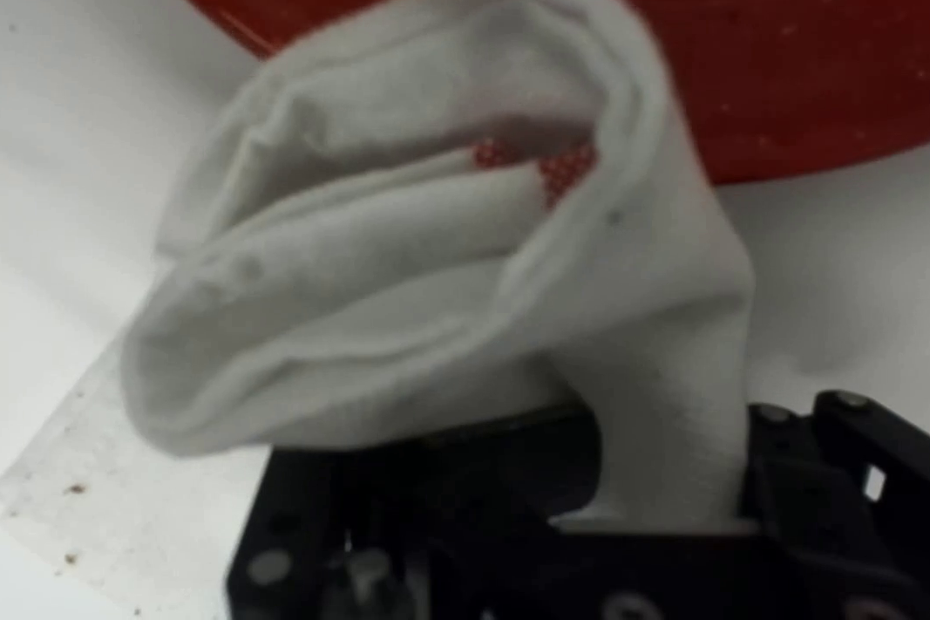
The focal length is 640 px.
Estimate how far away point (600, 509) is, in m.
0.136
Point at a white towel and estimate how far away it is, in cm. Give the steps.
Position in the image: (449, 239)
Opposite edges: (178, 188), (751, 280)
Size in the image = sqrt((751 - 178)**2 + (280 - 188)**2) = 580 px
True size ~ 12.8 cm
Distance = focal length * true size / size in the image = 640 * 12.8 / 580 = 14.1 cm
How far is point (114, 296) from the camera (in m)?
0.163
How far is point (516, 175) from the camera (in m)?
0.126
